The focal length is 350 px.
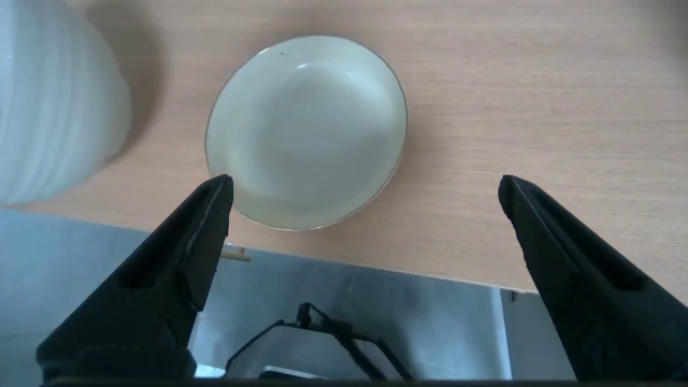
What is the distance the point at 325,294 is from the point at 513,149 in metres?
0.83

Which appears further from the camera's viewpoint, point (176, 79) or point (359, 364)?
point (359, 364)

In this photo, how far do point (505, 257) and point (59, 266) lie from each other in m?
0.72

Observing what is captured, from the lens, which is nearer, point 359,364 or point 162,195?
point 162,195

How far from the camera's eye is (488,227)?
227 mm

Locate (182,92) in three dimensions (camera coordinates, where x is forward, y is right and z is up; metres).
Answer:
(0.313, -0.144, 0.089)

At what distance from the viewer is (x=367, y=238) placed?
0.785ft

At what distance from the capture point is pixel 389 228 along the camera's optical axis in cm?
23.9

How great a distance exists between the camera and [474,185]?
9.39 inches

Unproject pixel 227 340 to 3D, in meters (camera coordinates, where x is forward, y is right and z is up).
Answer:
(1.027, -0.341, -0.430)

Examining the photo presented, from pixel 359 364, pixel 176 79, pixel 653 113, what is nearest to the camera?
pixel 653 113

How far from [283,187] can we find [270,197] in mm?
12

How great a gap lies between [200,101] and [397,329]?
2.632 ft

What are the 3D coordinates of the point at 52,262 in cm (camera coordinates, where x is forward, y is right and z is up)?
(59.5, -49.7, -11.9)

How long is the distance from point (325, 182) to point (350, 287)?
767 mm

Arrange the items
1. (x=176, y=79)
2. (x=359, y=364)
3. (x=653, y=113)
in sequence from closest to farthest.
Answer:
(x=653, y=113)
(x=176, y=79)
(x=359, y=364)

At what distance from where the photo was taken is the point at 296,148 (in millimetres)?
272

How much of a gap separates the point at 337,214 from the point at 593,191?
0.544ft

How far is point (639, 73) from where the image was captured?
0.799 feet

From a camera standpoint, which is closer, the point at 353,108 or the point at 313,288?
the point at 353,108

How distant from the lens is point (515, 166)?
9.36 inches

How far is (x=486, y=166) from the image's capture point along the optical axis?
241 mm

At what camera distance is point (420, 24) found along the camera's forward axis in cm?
29.1
